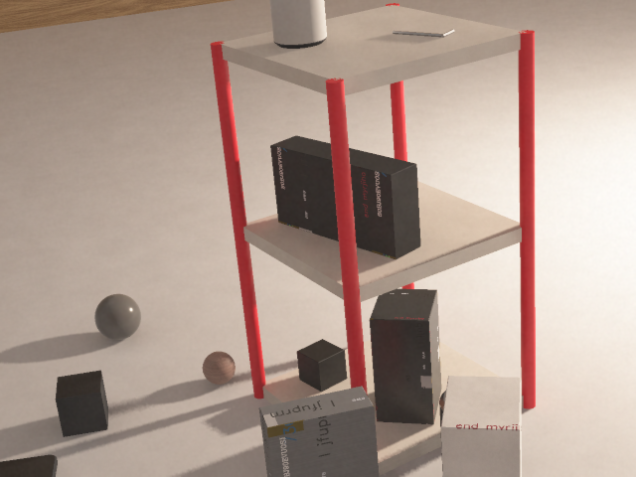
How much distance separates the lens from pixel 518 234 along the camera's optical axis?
110.9 centimetres

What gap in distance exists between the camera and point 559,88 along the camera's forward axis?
7.595 feet

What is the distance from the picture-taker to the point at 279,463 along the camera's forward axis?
3.039ft

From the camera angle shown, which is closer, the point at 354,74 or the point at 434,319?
the point at 354,74

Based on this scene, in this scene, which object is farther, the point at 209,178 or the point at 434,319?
the point at 209,178

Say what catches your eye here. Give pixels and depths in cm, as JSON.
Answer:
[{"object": "box", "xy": [406, 356], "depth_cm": 112.4}]

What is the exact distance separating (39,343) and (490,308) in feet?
1.98

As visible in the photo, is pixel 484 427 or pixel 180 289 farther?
pixel 180 289

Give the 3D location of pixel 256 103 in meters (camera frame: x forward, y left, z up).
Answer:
(2.405, 0.137, 0.302)

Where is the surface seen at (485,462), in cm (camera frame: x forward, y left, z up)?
(90.0, -14.1, -18.8)

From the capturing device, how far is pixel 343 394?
37.43 inches

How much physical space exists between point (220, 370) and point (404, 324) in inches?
10.76

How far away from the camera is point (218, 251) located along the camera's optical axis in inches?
65.51

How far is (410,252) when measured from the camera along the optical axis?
1.07m

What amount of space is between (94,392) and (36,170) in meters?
0.99

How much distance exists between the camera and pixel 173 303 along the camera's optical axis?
1.51 meters

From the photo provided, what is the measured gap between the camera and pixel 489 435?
88.9 cm

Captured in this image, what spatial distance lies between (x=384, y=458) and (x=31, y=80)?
1.96 metres
